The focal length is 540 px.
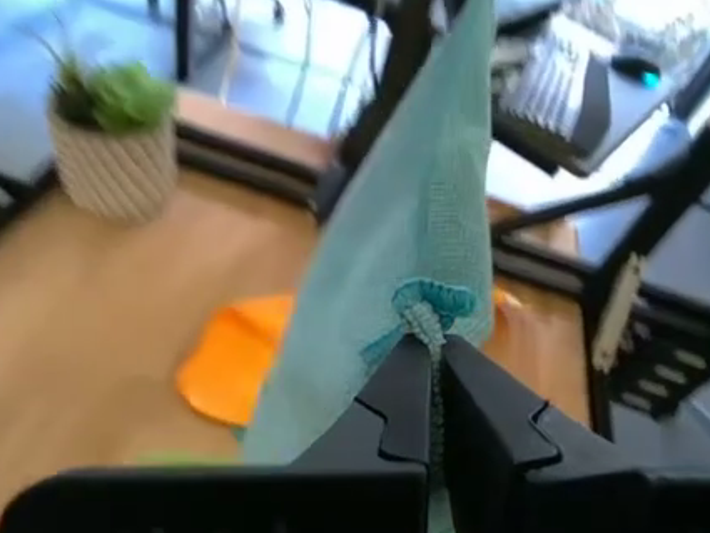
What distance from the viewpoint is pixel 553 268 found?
2.565ft

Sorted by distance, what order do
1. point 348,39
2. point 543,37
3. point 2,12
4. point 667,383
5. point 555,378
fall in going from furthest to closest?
point 348,39, point 2,12, point 543,37, point 667,383, point 555,378

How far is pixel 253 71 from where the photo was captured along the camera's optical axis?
2590 millimetres

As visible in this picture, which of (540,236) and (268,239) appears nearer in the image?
(268,239)

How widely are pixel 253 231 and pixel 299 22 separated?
2670 mm

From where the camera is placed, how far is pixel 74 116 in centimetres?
59.6

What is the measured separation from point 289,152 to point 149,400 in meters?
0.430

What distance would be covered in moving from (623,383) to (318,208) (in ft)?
1.829

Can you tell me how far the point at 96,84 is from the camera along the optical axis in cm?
58.8

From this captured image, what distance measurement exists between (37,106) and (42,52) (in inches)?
15.95

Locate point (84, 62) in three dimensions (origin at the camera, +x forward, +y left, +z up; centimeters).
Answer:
(59.6, 29.1, 21.9)

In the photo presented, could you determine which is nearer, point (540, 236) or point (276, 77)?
point (540, 236)

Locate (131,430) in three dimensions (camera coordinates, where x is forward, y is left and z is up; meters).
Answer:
(0.512, 0.209, -0.153)

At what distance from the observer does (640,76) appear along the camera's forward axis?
118.6cm

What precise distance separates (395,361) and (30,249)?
65.2 centimetres

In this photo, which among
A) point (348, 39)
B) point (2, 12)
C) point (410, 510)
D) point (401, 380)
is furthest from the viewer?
point (348, 39)

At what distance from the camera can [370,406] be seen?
0.073m

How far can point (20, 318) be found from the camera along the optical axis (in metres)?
0.564

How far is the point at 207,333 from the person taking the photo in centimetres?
59.0

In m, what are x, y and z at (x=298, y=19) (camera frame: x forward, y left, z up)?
(3.063, 0.316, 1.389)

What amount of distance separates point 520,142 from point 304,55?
84.62 inches

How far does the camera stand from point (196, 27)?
2537mm
